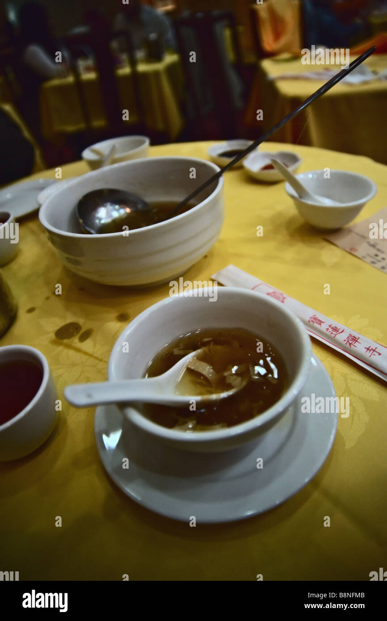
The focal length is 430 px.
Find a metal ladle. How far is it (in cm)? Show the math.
Position in the image: (141, 211)
Edge pixels: (84, 229), (375, 48)
Size in the image = √((375 − 84)² + (229 − 48)²) = 343 px
Real size ≈ 32.6 cm
Distance = focal length × real size / size in the image = 430 × 32.6 / 343 = 40.9 cm
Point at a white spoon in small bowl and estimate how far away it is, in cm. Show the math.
Position in the image: (141, 389)
Edge pixels: (64, 394), (243, 383)
Size in the image = √((243 − 64)² + (394 − 383)²) = 179 px
Real size ≈ 9.2 cm
Distance = focal length × real size / size in the image = 430 × 9.2 / 179 = 22.1 cm
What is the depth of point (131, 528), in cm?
22.5
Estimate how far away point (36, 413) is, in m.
0.251
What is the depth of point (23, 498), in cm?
24.4
